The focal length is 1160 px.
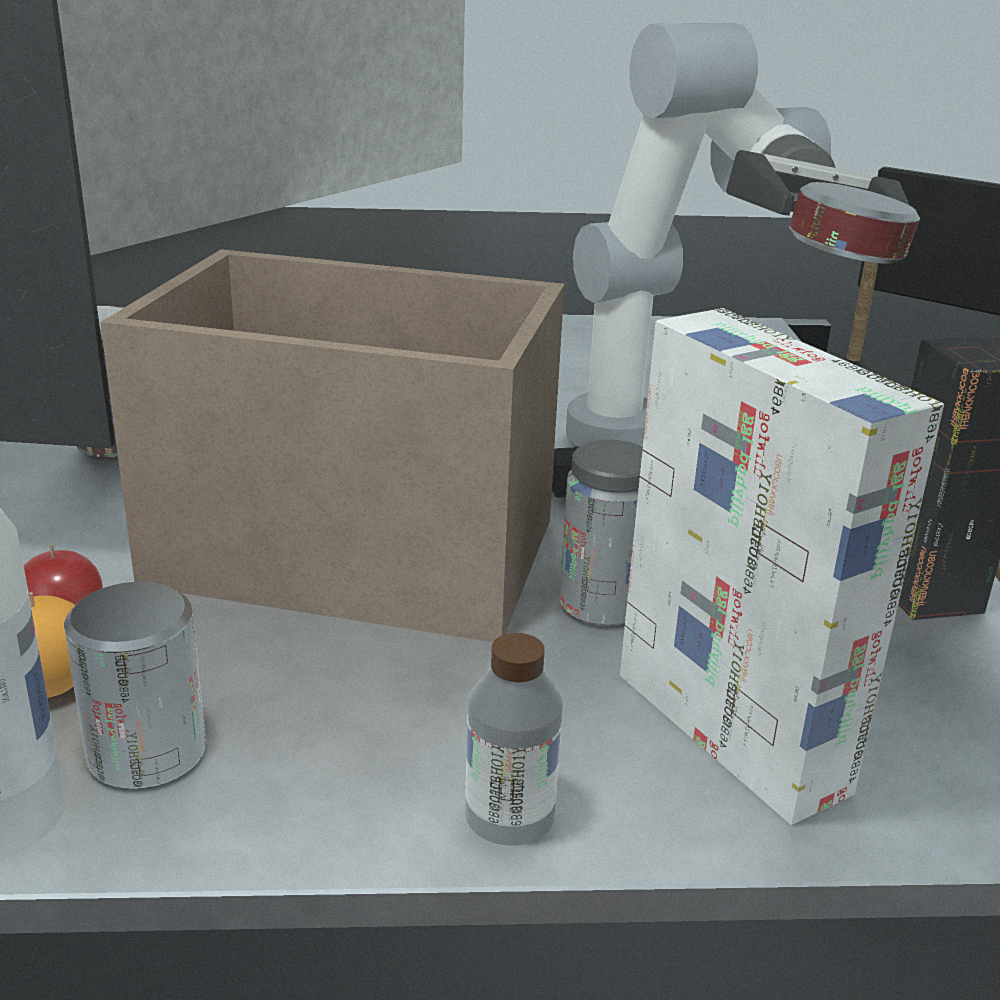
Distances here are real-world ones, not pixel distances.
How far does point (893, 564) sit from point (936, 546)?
0.873 ft

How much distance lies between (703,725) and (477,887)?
0.641ft

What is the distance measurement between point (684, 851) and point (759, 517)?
203 mm

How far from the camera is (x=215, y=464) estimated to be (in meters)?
0.86

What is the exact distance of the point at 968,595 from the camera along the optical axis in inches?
36.23

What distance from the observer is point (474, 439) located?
31.53 inches

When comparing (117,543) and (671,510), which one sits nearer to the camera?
(671,510)

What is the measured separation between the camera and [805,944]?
1.64 m

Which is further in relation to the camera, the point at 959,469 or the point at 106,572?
the point at 106,572

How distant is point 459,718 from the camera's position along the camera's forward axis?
0.79 m

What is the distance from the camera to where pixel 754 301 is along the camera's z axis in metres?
4.26

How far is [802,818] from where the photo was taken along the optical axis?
2.344 ft

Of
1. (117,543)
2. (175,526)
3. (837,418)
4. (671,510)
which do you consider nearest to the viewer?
(837,418)

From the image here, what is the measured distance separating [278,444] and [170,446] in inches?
3.41

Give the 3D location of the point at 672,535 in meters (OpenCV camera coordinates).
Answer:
(0.111, 0.023, 0.750)

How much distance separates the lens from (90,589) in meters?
0.85

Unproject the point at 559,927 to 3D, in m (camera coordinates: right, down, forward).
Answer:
(0.084, 0.606, 1.646)
